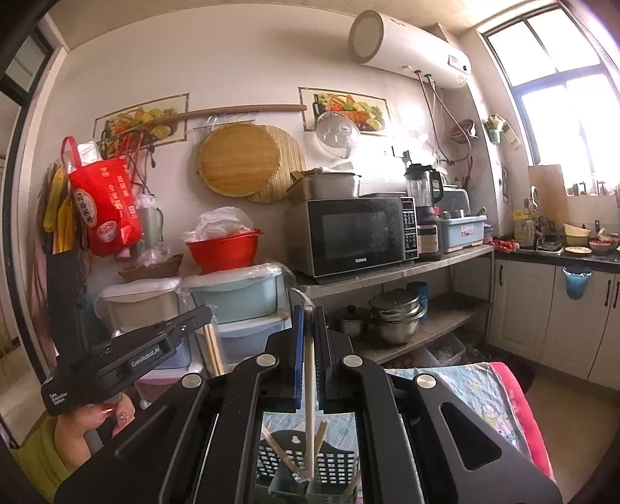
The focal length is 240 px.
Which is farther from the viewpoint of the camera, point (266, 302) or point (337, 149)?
point (337, 149)

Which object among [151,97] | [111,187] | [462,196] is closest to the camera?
[111,187]

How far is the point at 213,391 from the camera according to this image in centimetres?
6.8

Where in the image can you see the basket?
[337,465]

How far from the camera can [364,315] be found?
111.0cm

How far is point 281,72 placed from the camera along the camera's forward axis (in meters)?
1.046

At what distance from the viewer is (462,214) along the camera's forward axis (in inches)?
43.03

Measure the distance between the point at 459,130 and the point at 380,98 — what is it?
61.9 centimetres

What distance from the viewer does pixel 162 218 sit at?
3.105ft

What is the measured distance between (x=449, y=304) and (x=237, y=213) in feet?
4.235

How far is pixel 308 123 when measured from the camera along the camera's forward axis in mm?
1119

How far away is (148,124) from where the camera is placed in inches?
33.99

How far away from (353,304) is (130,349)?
1.166 meters

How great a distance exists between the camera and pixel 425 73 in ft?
3.525

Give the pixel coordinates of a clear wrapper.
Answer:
(302, 297)

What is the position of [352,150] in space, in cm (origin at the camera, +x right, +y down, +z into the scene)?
(23.1, -53.5, 112.6)

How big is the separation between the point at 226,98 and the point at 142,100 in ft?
1.604

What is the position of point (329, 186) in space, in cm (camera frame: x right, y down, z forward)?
(7.6, -23.6, 79.5)

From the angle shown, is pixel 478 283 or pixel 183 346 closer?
pixel 183 346
